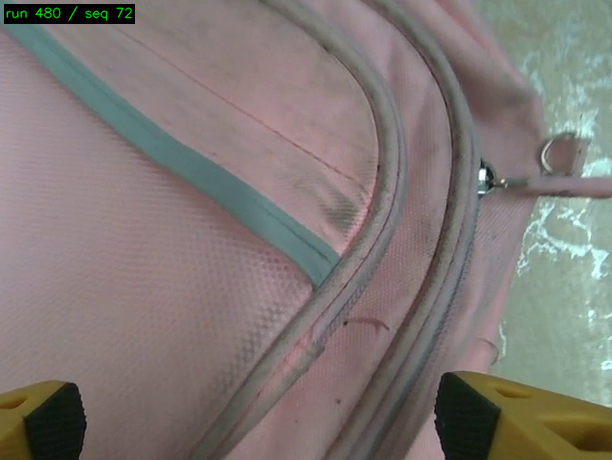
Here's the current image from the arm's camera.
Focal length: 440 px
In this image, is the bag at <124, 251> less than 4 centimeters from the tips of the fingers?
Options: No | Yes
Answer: No
